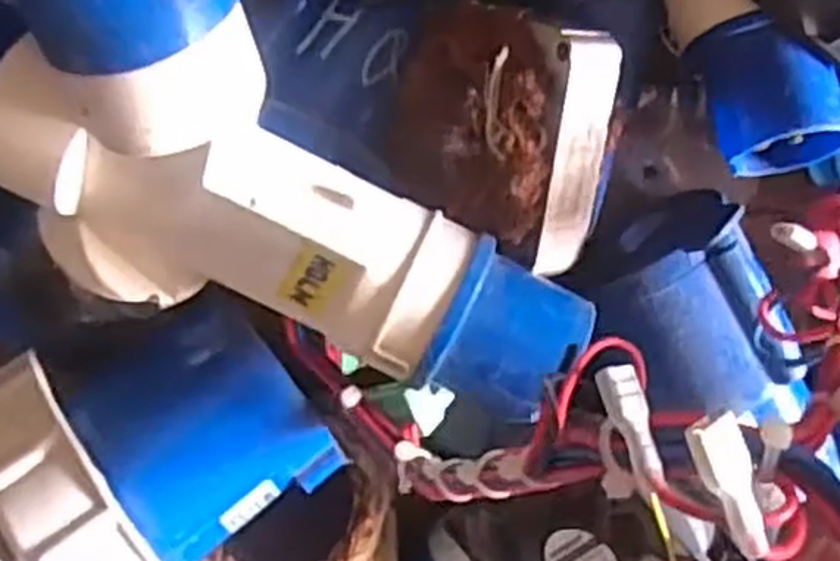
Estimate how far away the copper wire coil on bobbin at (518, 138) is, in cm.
32.5
